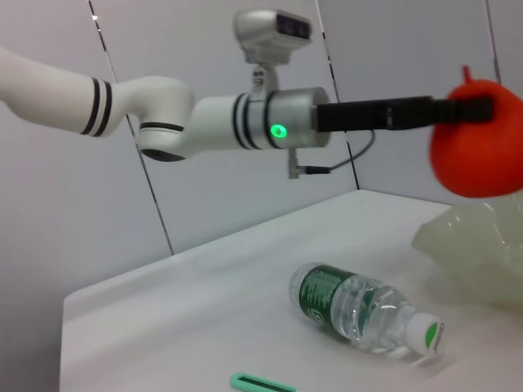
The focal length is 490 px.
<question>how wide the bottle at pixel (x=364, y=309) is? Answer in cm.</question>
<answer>6.0</answer>
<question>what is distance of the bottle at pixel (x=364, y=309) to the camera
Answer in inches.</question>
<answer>17.1</answer>
